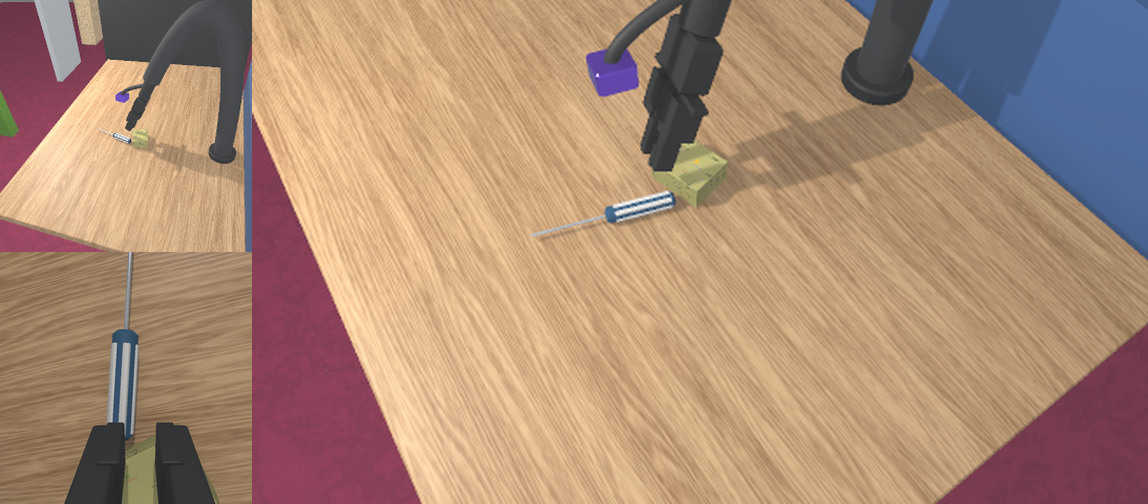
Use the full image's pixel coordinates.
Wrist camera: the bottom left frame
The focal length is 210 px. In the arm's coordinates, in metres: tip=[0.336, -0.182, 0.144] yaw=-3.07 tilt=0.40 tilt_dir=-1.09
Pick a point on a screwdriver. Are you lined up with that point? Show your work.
Screwdriver: at (124, 370)
Where the gripper would land: (153, 420)
Offset right in the image ≈ -0.018 m
Offset up in the image ≈ 0.037 m
Image right, in the arm's axes = (cos(yaw), sin(yaw)) = (cos(-3.07), sin(-3.07)) = (-0.997, -0.072)
Image up, in the arm's axes = (-sin(yaw), cos(yaw)) = (0.072, -0.997)
Move = offset right × image right + offset up × image up = -0.018 × (-0.997, -0.072) + 0.037 × (0.072, -0.997) = (0.021, -0.036) m
Target = tip + move = (0.336, -0.182) + (0.021, -0.036) = (0.357, -0.218) m
Distance to move = √(0.021² + (-0.036)²) = 0.042 m
Lined up (within 0.02 m)? 0.042 ≥ 0.02, so no
